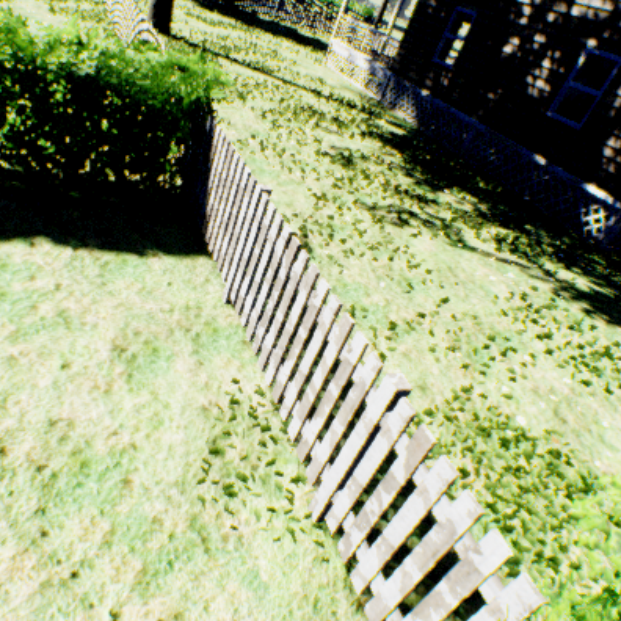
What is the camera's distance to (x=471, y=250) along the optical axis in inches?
365

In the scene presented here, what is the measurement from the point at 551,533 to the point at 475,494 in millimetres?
654

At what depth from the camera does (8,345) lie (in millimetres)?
3902

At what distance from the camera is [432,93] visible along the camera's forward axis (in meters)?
16.2

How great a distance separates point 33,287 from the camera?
4.54 metres

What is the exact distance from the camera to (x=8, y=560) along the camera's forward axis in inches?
108

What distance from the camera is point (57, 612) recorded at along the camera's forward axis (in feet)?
8.75

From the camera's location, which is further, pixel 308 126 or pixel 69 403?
pixel 308 126

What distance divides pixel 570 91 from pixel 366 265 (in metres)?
19.5

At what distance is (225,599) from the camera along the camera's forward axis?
3066 millimetres

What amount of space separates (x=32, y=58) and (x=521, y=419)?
637 cm

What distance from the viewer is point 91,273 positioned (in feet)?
16.4

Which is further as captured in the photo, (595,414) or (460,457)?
(595,414)

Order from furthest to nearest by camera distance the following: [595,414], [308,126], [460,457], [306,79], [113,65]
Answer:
[306,79] > [308,126] > [595,414] > [113,65] > [460,457]

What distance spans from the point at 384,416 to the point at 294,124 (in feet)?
34.9

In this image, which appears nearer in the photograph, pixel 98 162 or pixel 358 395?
pixel 358 395

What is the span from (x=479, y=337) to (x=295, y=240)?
365 cm

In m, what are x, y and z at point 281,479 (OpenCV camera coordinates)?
(-0.25, 1.28, 3.90)

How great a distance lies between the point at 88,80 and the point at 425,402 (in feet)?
16.5

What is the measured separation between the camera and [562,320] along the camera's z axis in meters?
8.10

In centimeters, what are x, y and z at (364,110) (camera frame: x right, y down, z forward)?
(168, -658, 1642)

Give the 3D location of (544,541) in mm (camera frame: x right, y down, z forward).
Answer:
(1825, 1822, 4315)

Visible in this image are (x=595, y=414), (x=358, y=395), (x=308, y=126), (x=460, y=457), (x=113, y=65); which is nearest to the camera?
(x=358, y=395)
